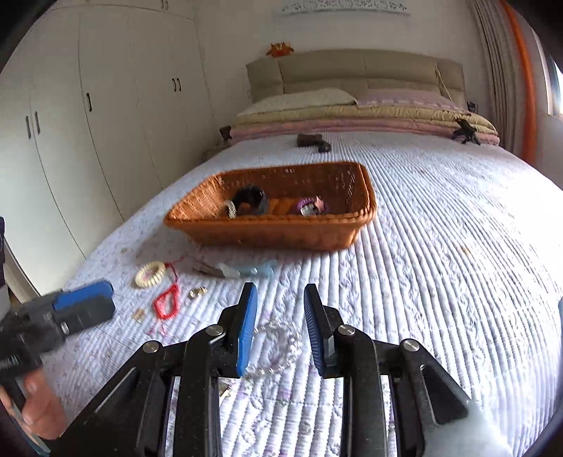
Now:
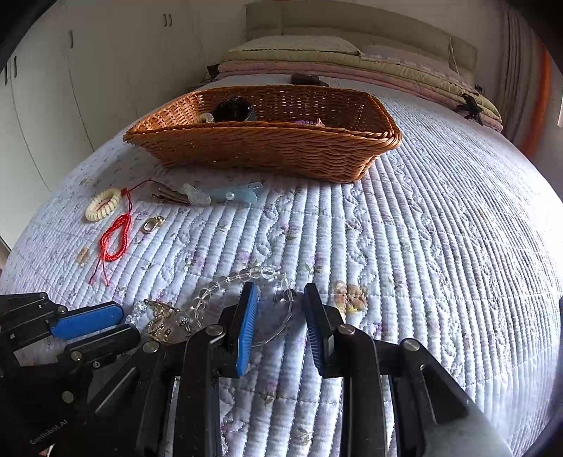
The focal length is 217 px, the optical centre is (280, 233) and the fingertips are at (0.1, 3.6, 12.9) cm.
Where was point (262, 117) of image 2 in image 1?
[272, 197]
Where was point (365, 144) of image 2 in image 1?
[348, 224]
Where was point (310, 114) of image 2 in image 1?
[311, 189]
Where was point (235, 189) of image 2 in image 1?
[257, 265]
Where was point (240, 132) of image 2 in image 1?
[256, 226]
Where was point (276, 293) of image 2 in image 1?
[288, 336]
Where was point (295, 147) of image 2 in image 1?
[298, 232]
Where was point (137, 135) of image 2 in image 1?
[176, 223]
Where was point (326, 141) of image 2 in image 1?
[319, 227]
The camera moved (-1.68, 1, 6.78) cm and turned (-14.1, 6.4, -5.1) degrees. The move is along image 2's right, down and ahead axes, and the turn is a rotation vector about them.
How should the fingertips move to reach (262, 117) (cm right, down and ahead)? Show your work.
Match in image 1: (272, 197)
Lens distortion: too large to triangulate
Estimated depth ≈ 29.2 cm
Right of the camera ≈ -2.8 cm
Down from the camera ≈ -17.5 cm
Offset = (right, down, depth) - fingertips = (-2.8, -17.5, 29.2) - (0.1, 3.6, 12.9) = (-2.9, -21.1, 16.3) cm
Between the fingers? no
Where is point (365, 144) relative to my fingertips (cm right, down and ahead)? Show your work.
Match in image 1: (348, 224)
Lens distortion: too large to triangulate
Estimated depth ≈ 13.6 cm
Right of the camera ≈ 6.0 cm
Down from the camera ≈ -6.3 cm
Offset = (right, down, depth) - fingertips = (6.0, -6.3, 13.6) - (0.1, 3.6, 12.9) = (5.9, -9.9, 0.7) cm
Between the fingers? no
